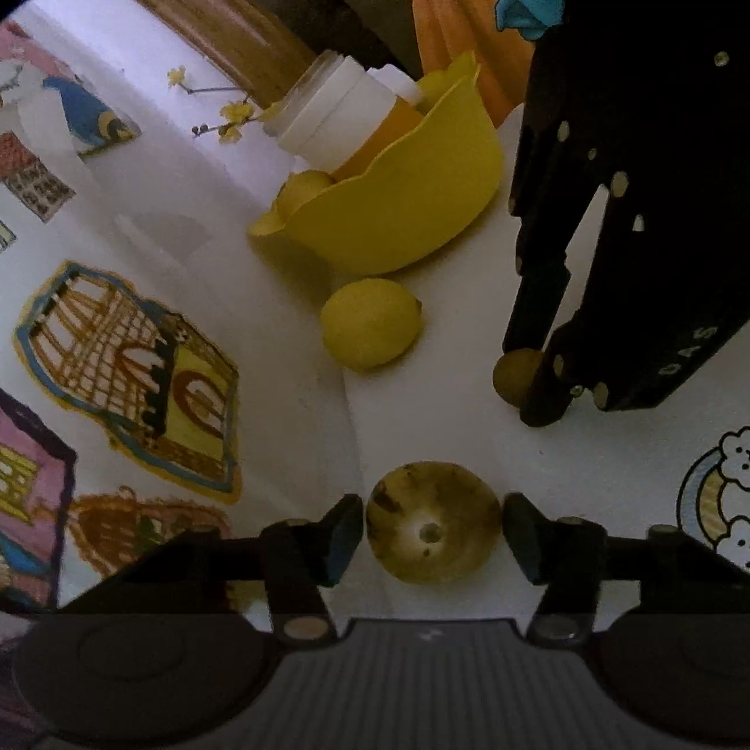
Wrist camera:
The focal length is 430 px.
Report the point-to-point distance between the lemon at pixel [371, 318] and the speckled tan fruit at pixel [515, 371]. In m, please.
0.099
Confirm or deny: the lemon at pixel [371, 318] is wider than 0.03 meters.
yes
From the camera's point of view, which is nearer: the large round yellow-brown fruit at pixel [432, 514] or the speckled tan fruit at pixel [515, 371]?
large round yellow-brown fruit
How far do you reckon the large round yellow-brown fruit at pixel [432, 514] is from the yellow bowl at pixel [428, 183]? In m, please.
0.199
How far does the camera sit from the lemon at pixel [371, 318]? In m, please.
0.239
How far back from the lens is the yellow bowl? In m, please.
0.239
